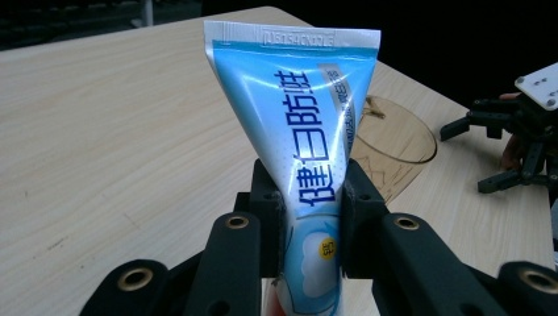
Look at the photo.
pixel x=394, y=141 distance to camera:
24.6 centimeters
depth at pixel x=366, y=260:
7.8 centimeters
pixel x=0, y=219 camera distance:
19.6 centimeters
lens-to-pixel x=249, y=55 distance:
8.8 centimeters
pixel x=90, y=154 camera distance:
25.0 centimeters
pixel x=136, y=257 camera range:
20.1 centimeters
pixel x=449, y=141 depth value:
42.6 centimeters
